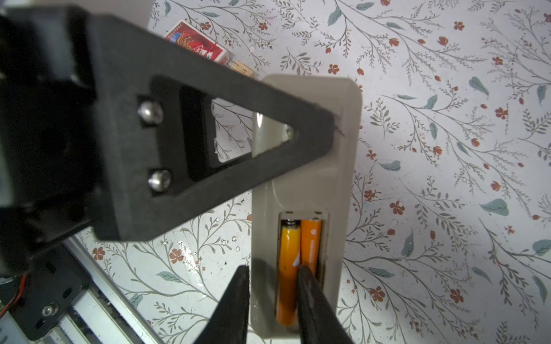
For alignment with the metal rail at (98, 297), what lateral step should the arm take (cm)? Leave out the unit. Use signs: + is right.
-20
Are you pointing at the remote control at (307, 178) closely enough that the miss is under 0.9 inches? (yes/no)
No.
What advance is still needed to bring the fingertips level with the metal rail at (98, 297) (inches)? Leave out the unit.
3
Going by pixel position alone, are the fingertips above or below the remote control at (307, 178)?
Below.
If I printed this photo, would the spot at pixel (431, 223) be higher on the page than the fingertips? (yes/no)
Yes.
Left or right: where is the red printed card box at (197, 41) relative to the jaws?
left
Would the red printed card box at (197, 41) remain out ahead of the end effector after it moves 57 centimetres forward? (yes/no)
No.
